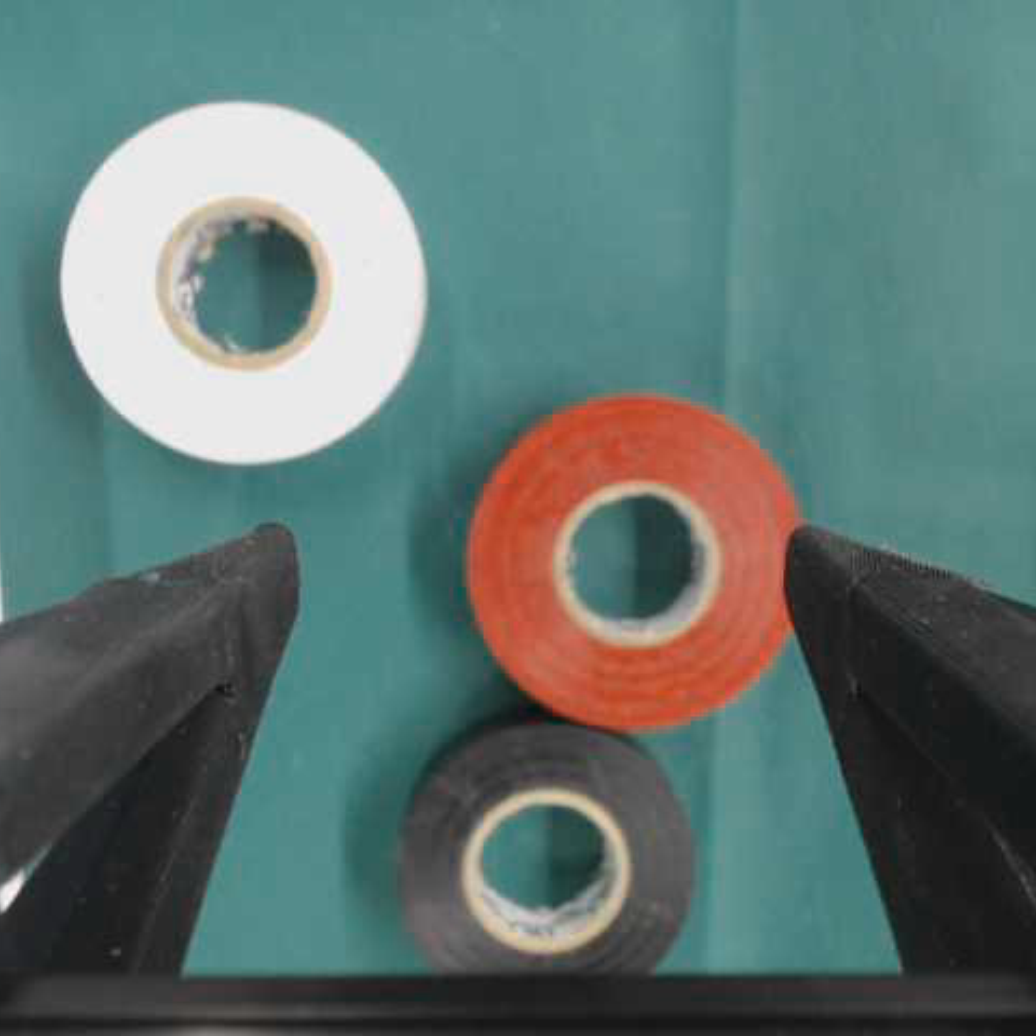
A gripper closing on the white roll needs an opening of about 0.078m.
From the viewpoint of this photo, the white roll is 0.295m away.
